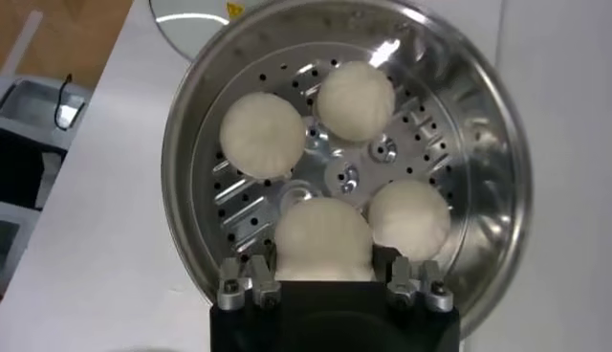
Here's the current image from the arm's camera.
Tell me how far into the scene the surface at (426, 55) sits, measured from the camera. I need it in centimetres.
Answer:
30.1
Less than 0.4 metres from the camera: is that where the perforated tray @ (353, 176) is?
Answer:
Yep
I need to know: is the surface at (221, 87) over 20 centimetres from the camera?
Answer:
Yep
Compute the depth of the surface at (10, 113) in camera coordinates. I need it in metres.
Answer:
0.934
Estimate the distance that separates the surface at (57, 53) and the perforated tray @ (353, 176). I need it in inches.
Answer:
54.7
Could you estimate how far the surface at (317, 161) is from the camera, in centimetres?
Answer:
30.6
